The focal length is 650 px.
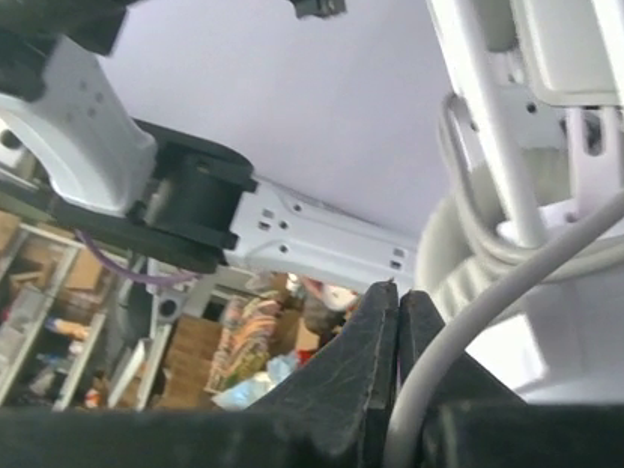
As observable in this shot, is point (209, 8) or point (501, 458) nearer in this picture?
point (501, 458)

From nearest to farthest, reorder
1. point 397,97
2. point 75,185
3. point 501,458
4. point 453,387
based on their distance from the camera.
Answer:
point 501,458, point 453,387, point 75,185, point 397,97

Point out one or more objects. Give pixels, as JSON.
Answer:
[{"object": "grey-white cable", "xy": [487, 306]}, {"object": "ear cup", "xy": [623, 321]}]

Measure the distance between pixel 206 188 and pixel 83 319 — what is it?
371.5cm

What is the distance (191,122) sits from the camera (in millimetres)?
828

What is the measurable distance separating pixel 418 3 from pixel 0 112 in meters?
0.45

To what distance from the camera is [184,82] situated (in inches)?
30.95

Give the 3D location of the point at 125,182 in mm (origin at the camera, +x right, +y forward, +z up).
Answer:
(-129, 483, 36)

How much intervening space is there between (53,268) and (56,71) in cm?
388.7

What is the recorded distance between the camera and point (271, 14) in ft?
2.33

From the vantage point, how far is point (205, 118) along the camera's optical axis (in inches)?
32.31

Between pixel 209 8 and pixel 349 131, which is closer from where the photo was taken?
pixel 209 8

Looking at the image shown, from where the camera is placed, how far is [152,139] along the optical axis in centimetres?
50.4

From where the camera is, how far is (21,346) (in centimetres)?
377.3

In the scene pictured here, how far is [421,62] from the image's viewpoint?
2.395 feet

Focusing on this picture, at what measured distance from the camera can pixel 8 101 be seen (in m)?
0.37

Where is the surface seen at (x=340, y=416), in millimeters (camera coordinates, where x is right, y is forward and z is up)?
(4, 77, -21)

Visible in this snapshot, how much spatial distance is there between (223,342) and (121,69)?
3.27 m
